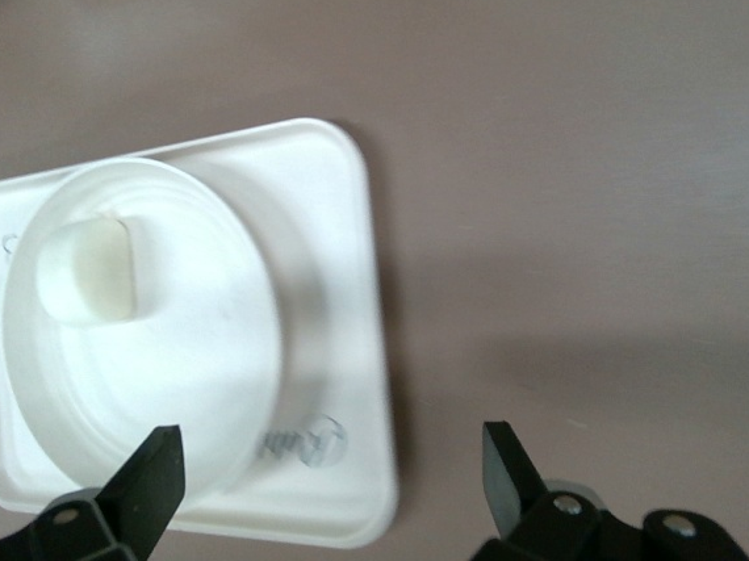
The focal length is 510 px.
> How far to the side of the end effector does the bun located at column 91, row 269 lie?
A: 0.142 metres left B: 0.142 metres right
A
> How far must the jaws travel forward to reach the level of the plate located at column 206, row 364?
A: 0.121 metres B: 0.063 metres C: 0.232 metres
A
> Along the approach direction, how far must the gripper still advance to reach the tray located at column 338, row 193?
A: 0.060 metres B: 0.099 metres C: 0.274 metres D: 0.165 metres
B
> Estimate the left/right move needed to align the gripper with the plate located at column 206, row 364.
A: 0.078 metres left B: 0.078 metres right
A
> In the picture from the camera on the wrist, what's the up/down difference between the tray located at column 338, row 193 and the gripper's direction line?
A: 0.076 metres down B: 0.076 metres up
B
> For alignment with the bun located at column 91, row 269, how much vertical motion in the tool frame does the gripper need?
A: 0.033 metres down B: 0.033 metres up
B
> What is the forward (approach-axis) distance from the jaw tips to the bun located at column 91, row 269?
A: 0.415 metres B: 0.757 metres C: 0.125 metres D: 0.228 metres
C
